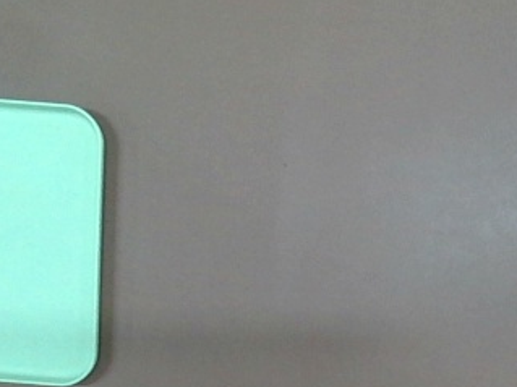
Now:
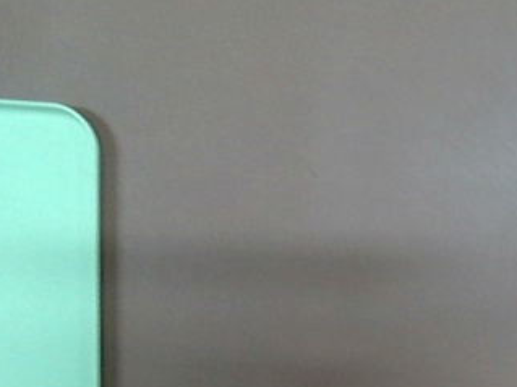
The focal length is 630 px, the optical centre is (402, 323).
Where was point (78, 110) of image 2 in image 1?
[86, 110]
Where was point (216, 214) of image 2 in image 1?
[202, 198]
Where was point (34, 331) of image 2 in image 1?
[38, 299]
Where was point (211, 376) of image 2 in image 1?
[195, 337]
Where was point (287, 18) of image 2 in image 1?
[264, 40]
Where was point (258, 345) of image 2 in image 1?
[236, 310]
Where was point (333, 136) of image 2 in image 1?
[301, 135]
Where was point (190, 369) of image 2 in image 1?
[176, 332]
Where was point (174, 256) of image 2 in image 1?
[165, 234]
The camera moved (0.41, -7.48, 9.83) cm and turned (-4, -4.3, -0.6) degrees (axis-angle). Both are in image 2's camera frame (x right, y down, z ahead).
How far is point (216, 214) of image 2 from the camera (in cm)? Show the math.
In image 1: (202, 198)
Lens distortion: small
Corrected for the turn = (202, 198) rotated by (4, 4.3, 0.6) degrees = (252, 153)
Disparity in y = 153 - 214 = -61 px
Pixels from centre = 153 - 323 = -170 px
Depth = (focal length * move down - pixels from centre * move ahead) / disparity = (630 * (-7.48) - (-170) * 9.83) / (-61) = (-4712.4 - (-1671.1)) / (-61) = -3041.3 / (-61) = 49.9 cm
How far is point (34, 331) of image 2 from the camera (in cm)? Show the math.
In image 1: (38, 299)
Lens distortion: small
Corrected for the turn = (38, 299) rotated by (4, 4.3, 0.6) degrees = (97, 253)
Disparity in y = 253 - 331 = -78 px
Pixels from centre = 253 - 323 = -70 px
Depth = (focal length * move down - pixels from centre * move ahead) / disparity = (630 * (-7.48) - (-70) * 9.83) / (-78) = (-4712.4 - (-688.1)) / (-78) = -4024.3 / (-78) = 51.6 cm
